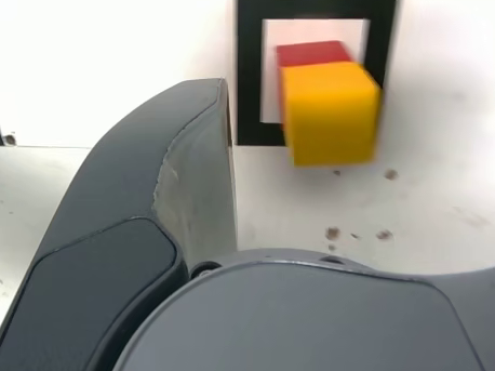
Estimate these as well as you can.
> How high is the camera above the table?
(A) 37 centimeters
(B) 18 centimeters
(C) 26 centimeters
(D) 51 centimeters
C
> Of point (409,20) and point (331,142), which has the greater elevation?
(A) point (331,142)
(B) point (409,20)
A
